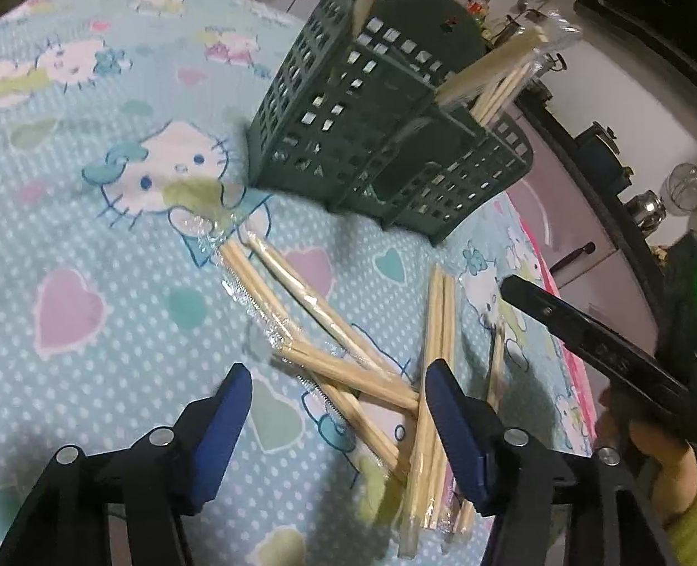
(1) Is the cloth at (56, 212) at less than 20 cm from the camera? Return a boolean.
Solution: True
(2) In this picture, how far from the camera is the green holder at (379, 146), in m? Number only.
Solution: 0.190
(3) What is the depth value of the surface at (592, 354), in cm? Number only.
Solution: 14.6
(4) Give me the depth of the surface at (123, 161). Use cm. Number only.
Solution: 14.4
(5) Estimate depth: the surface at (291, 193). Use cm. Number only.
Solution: 20.8
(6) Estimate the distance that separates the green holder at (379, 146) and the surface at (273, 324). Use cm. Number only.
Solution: 11.8
